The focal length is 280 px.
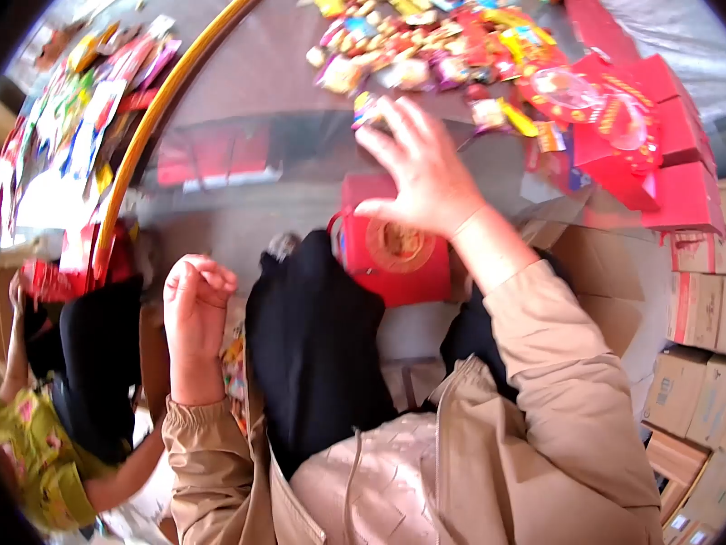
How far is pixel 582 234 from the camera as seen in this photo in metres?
0.660

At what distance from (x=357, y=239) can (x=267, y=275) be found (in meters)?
0.231

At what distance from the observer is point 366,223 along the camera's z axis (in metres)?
0.516

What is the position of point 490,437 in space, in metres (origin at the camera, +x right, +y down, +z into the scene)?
(0.124, 0.163, 0.221)

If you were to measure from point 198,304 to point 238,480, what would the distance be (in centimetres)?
22.6

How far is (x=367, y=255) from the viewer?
516 mm

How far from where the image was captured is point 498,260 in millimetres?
264

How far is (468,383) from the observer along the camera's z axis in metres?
0.310

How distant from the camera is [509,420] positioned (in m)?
0.255

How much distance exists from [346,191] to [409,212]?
257mm

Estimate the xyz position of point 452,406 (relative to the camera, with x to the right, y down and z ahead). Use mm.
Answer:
(104, 158, 290)

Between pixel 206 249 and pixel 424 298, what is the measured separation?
2.065 feet

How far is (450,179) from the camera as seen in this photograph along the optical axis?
0.905 feet

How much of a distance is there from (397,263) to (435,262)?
8.0 centimetres

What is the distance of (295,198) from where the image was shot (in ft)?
2.579

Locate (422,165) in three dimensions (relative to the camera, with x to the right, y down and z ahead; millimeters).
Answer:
(61, -112, 275)

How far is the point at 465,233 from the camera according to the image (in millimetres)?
287
